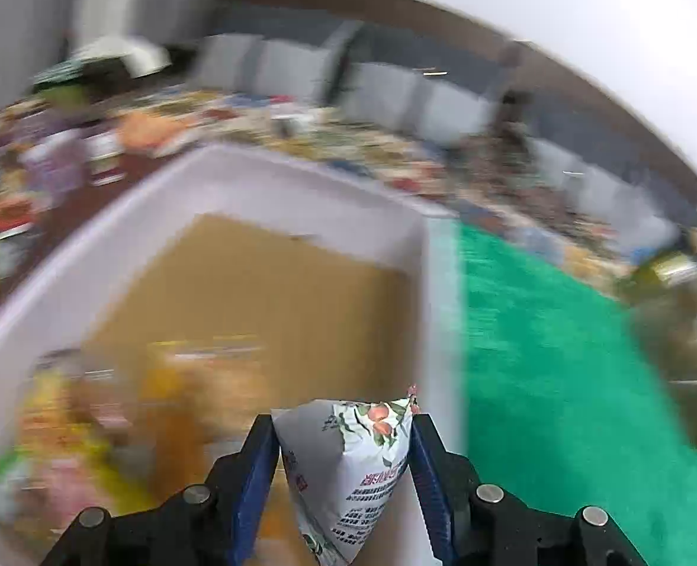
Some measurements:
> So how far away from us is the spot at pixel (594, 237) in this picture (m)? Tell me briefly.
Roughly 1.088 m.
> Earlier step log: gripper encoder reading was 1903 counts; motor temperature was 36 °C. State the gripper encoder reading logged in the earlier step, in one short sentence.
The gripper encoder reading was 1903 counts.
> Quick one: depth of the small white snack packet @ (349, 475) (m)? Tell me briefly.
Looks like 0.083 m.
> For this photo, is the spot at pixel (538, 482) or the green mat @ (544, 369) closer to the camera? Tell me briefly.
Looks like the spot at pixel (538, 482).
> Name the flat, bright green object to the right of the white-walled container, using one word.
Mat
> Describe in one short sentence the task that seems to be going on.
The gripper seems to be moving a small packet into or out of a bin of packaged items.
> Less than 0.3 m from the camera: is that where the white box @ (278, 173) is?
no
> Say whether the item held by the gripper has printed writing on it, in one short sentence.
Yes, the held item has printed writing on it.
